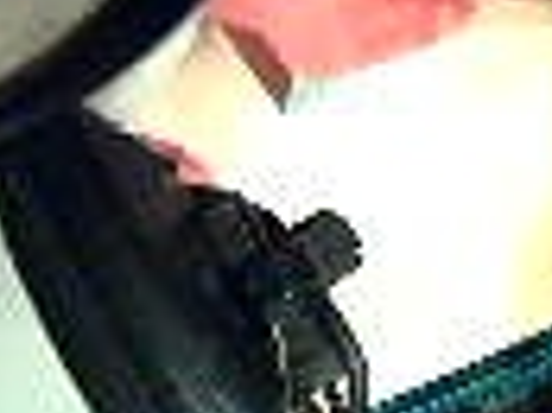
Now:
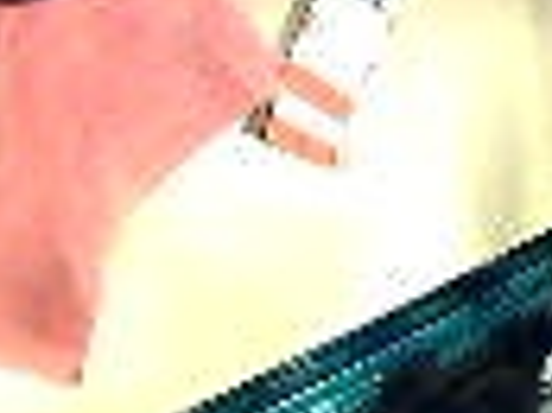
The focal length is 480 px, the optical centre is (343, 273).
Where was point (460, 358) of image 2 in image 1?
[501, 410]
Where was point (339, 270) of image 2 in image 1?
[406, 345]
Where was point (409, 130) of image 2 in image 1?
[466, 243]
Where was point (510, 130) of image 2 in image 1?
[548, 237]
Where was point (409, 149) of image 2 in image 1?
[465, 257]
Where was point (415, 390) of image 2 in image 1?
out of view
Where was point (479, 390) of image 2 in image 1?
out of view
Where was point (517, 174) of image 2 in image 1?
out of view
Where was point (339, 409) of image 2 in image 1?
out of view
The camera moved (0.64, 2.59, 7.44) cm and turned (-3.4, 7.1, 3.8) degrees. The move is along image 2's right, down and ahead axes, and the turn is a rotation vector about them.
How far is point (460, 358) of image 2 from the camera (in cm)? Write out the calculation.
In image 1: (501, 410)
Lens distortion: too large to triangulate
Depth ≈ 36.2 cm
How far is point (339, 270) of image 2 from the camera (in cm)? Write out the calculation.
In image 1: (406, 345)
Lens distortion: small
With the camera's turn undone = (406, 345) rotated by (3.4, -7.1, -3.8) degrees = (350, 313)
Disparity in y = 313 − 270 = 43 px
Pixels from centre = 313 − 273 = 40 px
Depth = (focal length × move down − pixels from centre × move ahead) / disparity = (480 × 2.59 − 40 × 7.44) / 43 = (1243.2 − 297.6) / 43 = 945.6 / 43 = 22.0 cm
